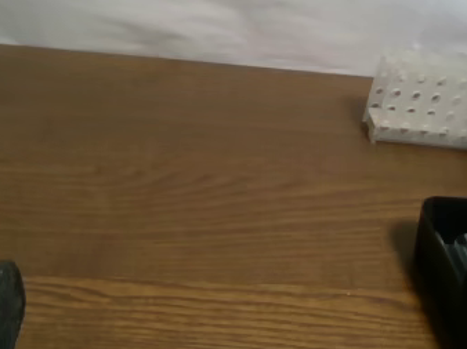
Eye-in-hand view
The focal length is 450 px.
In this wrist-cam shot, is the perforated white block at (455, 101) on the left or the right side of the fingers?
right
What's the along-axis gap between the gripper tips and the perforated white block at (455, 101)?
363 mm
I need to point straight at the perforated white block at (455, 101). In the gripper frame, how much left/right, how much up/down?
right 215 mm, down 109 mm
